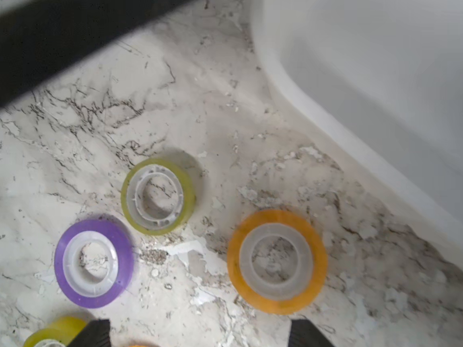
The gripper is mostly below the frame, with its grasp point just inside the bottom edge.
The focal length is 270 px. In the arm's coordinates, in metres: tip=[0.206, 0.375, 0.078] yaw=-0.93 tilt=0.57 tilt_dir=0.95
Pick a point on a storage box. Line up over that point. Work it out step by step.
Storage box: pixel (430, 70)
Spot straight below the gripper: (216, 283)
Gap right in the image ~ 0.114 m
Gap up in the image ~ 0.111 m
Image right, in the arm's axes = (cos(yaw), sin(yaw)) = (cos(-0.93), sin(-0.93)) = (0.598, -0.802)
Image up, in the arm's axes = (-sin(yaw), cos(yaw)) = (0.802, 0.598)
Move = gap right * image right + gap up * image up = 0.114 * (0.598, -0.802) + 0.111 * (0.802, 0.598) = (0.157, -0.025) m
Target = tip + move = (0.206, 0.375) + (0.157, -0.025) = (0.363, 0.350) m
Distance to move = sqrt(0.157**2 + (-0.025)**2) = 0.159 m
Lined up before moving (within 0.02 m)? 0.159 >= 0.02, so no
